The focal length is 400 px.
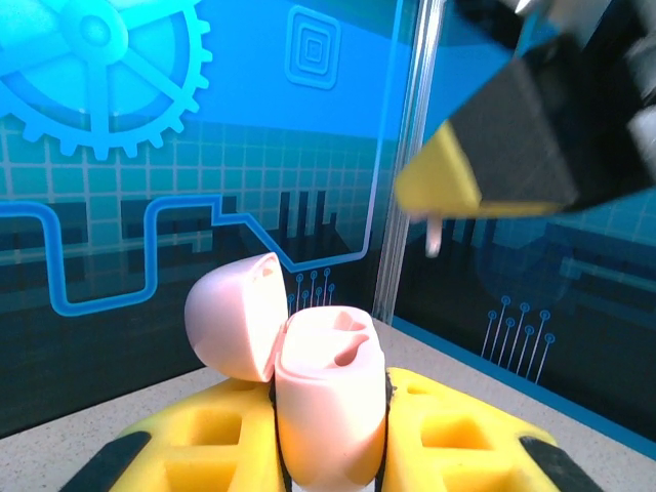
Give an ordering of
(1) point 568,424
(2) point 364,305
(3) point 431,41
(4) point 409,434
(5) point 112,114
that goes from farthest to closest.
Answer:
(2) point 364,305
(3) point 431,41
(1) point 568,424
(5) point 112,114
(4) point 409,434

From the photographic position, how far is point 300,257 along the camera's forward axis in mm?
774

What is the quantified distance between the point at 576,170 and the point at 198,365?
65.4cm

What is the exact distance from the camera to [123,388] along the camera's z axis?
1.932 ft

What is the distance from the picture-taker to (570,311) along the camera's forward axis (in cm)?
69.4

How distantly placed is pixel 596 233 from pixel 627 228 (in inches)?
1.72

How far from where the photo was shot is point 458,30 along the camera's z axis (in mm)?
781

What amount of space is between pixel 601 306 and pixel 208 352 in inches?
29.97

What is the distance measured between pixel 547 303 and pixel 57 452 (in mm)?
780

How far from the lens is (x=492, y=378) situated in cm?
73.5

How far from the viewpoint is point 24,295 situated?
1.555ft

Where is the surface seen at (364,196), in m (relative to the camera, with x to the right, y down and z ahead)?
(0.078, -0.104, 0.850)

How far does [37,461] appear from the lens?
1.524ft

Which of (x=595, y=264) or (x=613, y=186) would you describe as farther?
(x=595, y=264)

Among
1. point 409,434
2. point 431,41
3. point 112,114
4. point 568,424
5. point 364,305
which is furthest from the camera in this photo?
point 364,305

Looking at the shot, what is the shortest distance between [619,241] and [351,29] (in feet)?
1.883

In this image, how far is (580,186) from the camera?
0.469ft

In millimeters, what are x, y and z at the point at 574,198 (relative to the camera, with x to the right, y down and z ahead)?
(88, -17, 141)

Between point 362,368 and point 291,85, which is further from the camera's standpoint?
point 291,85

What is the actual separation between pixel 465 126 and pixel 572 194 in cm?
4.6

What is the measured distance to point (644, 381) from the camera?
62.7cm

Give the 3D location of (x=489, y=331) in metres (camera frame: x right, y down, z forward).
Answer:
(0.328, 0.175, 0.807)

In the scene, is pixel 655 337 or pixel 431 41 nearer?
pixel 655 337
